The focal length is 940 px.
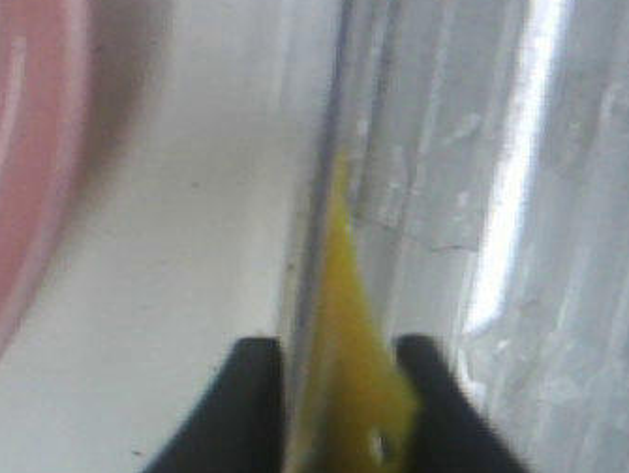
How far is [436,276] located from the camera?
0.179 m

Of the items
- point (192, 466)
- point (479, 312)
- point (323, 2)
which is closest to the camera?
point (192, 466)

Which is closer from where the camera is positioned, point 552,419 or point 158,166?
point 158,166

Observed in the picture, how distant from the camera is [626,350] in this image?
0.620 ft

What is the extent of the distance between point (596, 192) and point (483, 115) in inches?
1.08

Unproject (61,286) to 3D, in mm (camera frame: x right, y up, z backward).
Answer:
(-46, -9, -173)

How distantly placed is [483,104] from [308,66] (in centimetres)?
3.3

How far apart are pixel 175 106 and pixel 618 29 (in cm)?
8.0

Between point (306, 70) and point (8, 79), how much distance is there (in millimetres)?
49

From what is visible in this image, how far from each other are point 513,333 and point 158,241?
0.071 metres

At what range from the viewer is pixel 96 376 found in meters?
0.180

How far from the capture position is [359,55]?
0.162 metres

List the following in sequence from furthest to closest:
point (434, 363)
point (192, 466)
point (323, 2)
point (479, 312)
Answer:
point (479, 312)
point (323, 2)
point (434, 363)
point (192, 466)

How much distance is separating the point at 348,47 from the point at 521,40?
3.1cm

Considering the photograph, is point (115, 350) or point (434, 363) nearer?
point (434, 363)

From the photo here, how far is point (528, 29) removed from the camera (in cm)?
16.4

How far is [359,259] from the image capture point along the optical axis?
17.5 cm

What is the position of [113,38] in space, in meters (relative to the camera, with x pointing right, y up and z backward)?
(-0.034, 0.034, -0.158)

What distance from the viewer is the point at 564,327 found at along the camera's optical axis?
0.186 m

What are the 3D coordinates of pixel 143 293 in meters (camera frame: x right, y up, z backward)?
(-0.031, -0.010, -0.175)

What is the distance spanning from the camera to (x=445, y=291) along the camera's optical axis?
0.180 meters

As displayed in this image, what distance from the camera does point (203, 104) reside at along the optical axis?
16.4 centimetres
